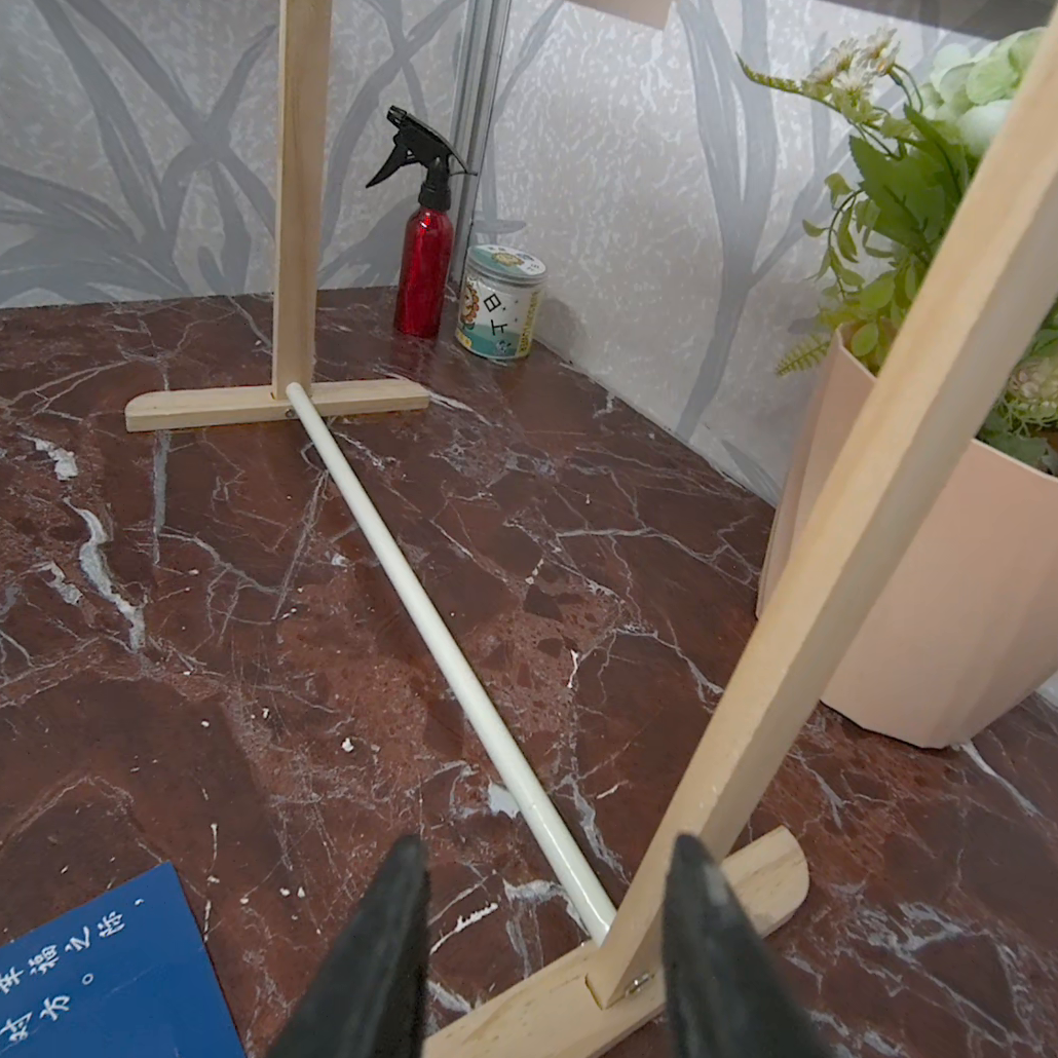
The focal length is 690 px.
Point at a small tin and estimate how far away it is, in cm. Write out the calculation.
Pixel: (505, 276)
Endpoints: (461, 296), (538, 311)
Apparent span = √((538 - 461)² + (311 - 296)²) = 78 px
True span ≈ 7.7 cm
Depth = focal length × true span / apparent span = 690 × 7.7 / 78 = 68.1 cm
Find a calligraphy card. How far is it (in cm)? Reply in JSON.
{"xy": [95, 995], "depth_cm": 23.0}
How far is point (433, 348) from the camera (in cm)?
69.4
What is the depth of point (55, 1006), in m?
0.225
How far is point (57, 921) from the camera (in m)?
0.243
